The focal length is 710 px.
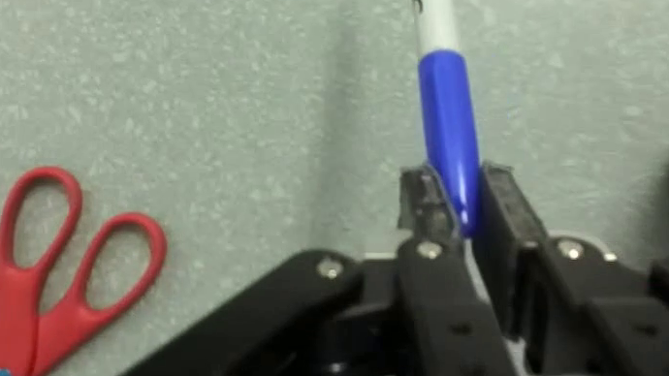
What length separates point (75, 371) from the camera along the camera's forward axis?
305mm

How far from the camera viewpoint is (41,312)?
0.302m

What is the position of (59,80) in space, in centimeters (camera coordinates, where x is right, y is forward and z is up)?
(-11.8, 30.2, 4.6)

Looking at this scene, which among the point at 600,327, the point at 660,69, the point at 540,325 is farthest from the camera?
the point at 660,69

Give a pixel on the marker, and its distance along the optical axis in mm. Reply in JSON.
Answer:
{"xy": [441, 35], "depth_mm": 188}

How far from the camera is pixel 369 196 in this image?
0.299 m

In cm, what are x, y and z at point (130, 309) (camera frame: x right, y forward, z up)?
(-8.6, 30.4, -5.1)

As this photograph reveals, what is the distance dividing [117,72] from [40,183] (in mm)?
58

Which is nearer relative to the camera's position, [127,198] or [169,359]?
[169,359]

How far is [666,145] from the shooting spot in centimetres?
29.4

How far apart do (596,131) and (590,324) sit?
0.694ft

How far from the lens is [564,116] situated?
0.295m

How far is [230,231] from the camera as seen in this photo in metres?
0.301

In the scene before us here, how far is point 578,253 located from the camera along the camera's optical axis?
0.128m

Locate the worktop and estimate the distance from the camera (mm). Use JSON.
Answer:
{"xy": [206, 20], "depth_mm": 299}

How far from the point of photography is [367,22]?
0.297m

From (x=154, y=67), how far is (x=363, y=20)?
9.1cm

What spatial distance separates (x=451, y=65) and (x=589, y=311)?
9.5cm

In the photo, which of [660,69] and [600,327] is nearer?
[600,327]
